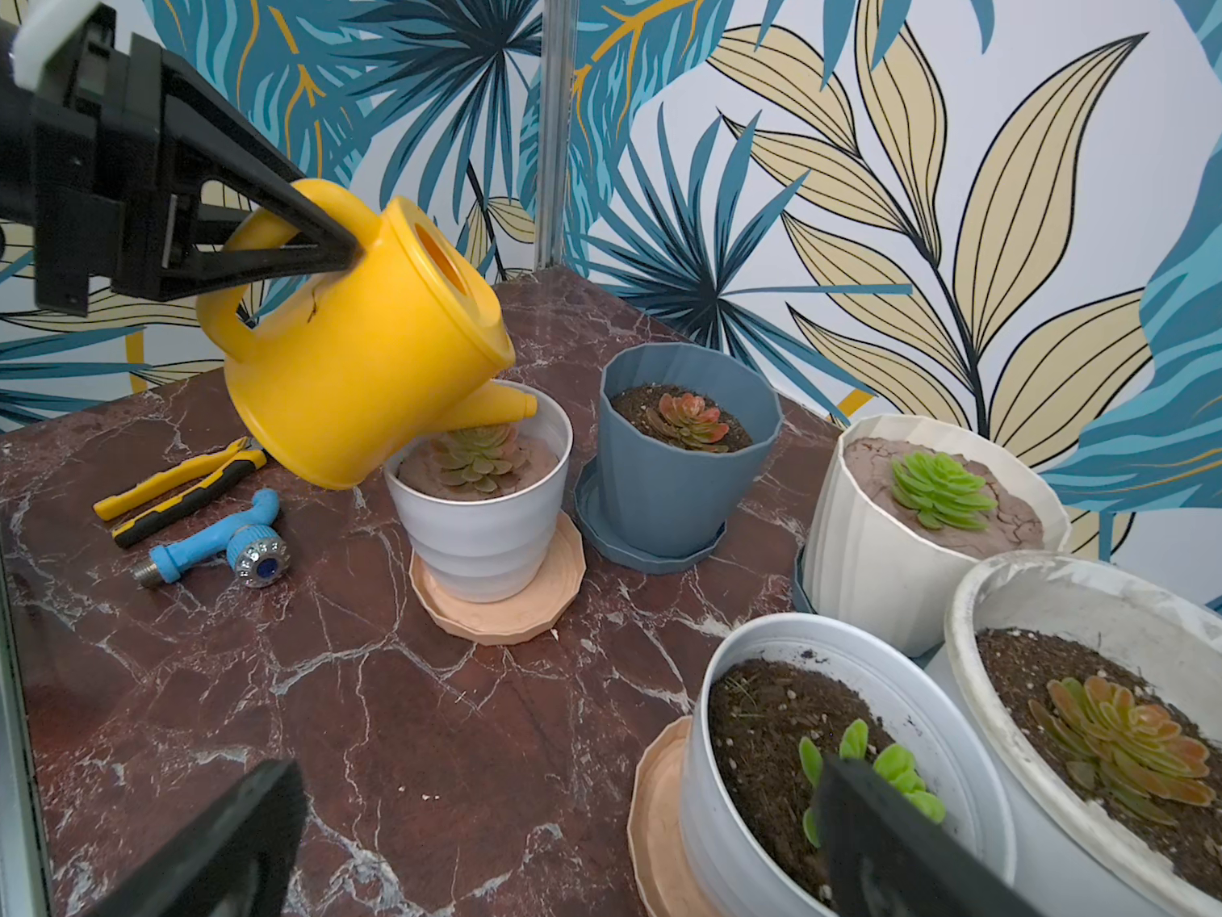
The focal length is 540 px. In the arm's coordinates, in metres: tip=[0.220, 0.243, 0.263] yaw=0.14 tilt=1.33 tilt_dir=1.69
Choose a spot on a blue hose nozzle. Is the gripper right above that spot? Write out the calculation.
Blue hose nozzle: at (228, 540)
Going straight down, the gripper lands: below the picture
Gap right in the picture: about -0.235 m
Gap up in the picture: about 0.243 m
Picture right, in the arm's axes = (cos(yaw), sin(yaw)) = (cos(0.14), sin(0.14)) = (0.990, 0.140)
Picture up, in the arm's axes = (-sin(yaw), cos(yaw)) = (-0.140, 0.990)
Move = gap right * picture right + gap up * picture up = -0.235 * (0.990, 0.140) + 0.243 * (-0.140, 0.990) = (-0.267, 0.208) m
Target = tip + move = (0.220, 0.243) + (-0.267, 0.208) = (-0.047, 0.451) m
Distance to move = sqrt((-0.267)^2 + 0.208^2) = 0.338 m
Lined up (within 0.02 m)? 0.338 >= 0.02, so no
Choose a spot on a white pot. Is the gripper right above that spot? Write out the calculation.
White pot: at (483, 537)
Going straight down, the gripper lands: below the picture
Gap right in the picture: about -0.036 m
Gap up in the picture: about 0.189 m
Picture right, in the arm's axes = (cos(yaw), sin(yaw)) = (cos(0.14), sin(0.14)) = (0.990, 0.140)
Picture up, in the arm's axes = (-sin(yaw), cos(yaw)) = (-0.140, 0.990)
Move = gap right * picture right + gap up * picture up = -0.036 * (0.990, 0.140) + 0.189 * (-0.140, 0.990) = (-0.062, 0.182) m
Target = tip + move = (0.220, 0.243) + (-0.062, 0.182) = (0.158, 0.425) m
Distance to move = sqrt((-0.062)^2 + 0.182^2) = 0.192 m
Lined up (within 0.02 m)? 0.192 >= 0.02, so no
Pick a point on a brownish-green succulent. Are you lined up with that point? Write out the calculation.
Brownish-green succulent: at (479, 456)
Going straight down, the gripper lands: below the picture
Gap right in the picture: about -0.045 m
Gap up in the picture: about 0.243 m
Picture right, in the arm's axes = (cos(yaw), sin(yaw)) = (cos(0.14), sin(0.14)) = (0.990, 0.140)
Picture up, in the arm's axes = (-sin(yaw), cos(yaw)) = (-0.140, 0.990)
Move = gap right * picture right + gap up * picture up = -0.045 * (0.990, 0.140) + 0.243 * (-0.140, 0.990) = (-0.079, 0.234) m
Target = tip + move = (0.220, 0.243) + (-0.079, 0.234) = (0.141, 0.477) m
Distance to move = sqrt((-0.079)^2 + 0.234^2) = 0.247 m
Lined up (within 0.02 m)? 0.247 >= 0.02, so no
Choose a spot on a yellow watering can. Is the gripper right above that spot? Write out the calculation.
Yellow watering can: at (366, 359)
Going straight down, the gripper lands: below the picture
Gap right in the picture: about -0.090 m
Gap up in the picture: about 0.187 m
Picture right, in the arm's axes = (cos(yaw), sin(yaw)) = (cos(0.14), sin(0.14)) = (0.990, 0.140)
Picture up, in the arm's axes = (-sin(yaw), cos(yaw)) = (-0.140, 0.990)
Move = gap right * picture right + gap up * picture up = -0.090 * (0.990, 0.140) + 0.187 * (-0.140, 0.990) = (-0.115, 0.173) m
Target = tip + move = (0.220, 0.243) + (-0.115, 0.173) = (0.105, 0.416) m
Distance to move = sqrt((-0.115)^2 + 0.173^2) = 0.208 m
Lined up (within 0.02 m)? 0.208 >= 0.02, so no
